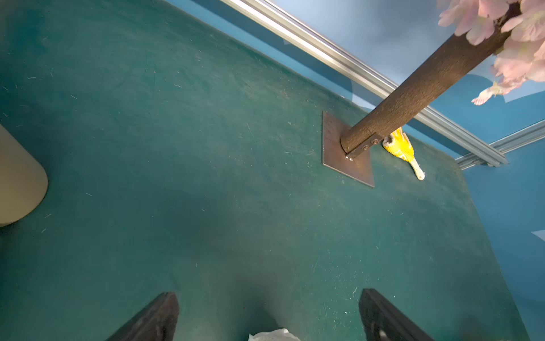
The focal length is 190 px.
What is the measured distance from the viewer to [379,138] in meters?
0.358

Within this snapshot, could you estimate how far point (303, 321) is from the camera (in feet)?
0.832

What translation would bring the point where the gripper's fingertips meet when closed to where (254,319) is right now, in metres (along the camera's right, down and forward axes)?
(-0.018, 0.100, 0.135)

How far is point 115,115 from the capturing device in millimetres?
247

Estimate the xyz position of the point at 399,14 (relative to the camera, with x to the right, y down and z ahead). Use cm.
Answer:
(24.5, -30.1, 35.9)

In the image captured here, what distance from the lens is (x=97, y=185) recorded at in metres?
0.213

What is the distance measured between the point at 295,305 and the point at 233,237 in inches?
4.74

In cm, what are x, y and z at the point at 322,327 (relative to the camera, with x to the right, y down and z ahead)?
(7.4, 18.2, 26.2)

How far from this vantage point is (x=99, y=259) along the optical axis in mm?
191

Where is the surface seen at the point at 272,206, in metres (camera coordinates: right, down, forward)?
(0.006, 0.031, 0.296)

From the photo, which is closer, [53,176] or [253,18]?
[53,176]

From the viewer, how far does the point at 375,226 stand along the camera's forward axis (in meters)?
0.378

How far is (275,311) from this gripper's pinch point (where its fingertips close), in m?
0.179

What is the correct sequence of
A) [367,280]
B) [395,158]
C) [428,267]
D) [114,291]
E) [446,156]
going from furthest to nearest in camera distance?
[446,156], [395,158], [428,267], [367,280], [114,291]

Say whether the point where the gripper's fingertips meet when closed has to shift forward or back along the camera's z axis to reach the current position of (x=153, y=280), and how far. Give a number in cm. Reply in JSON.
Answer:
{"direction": "forward", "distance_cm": 10.8}

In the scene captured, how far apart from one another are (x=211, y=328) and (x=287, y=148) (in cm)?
27.1

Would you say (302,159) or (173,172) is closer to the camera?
(173,172)

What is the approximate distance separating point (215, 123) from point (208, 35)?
19.5 centimetres

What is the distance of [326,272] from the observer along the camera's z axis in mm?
294

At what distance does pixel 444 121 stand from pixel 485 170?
291 millimetres

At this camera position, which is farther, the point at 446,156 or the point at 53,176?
the point at 446,156

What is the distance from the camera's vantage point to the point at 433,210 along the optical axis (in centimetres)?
49.5

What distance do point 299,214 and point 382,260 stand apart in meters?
0.186

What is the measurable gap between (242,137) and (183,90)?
114 millimetres

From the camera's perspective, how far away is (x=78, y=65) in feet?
0.823

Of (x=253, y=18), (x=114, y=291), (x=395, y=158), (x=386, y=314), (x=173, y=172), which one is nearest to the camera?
(x=386, y=314)

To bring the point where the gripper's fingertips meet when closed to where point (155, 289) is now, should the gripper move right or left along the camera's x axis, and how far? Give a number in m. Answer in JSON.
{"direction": "left", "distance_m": 0.120}
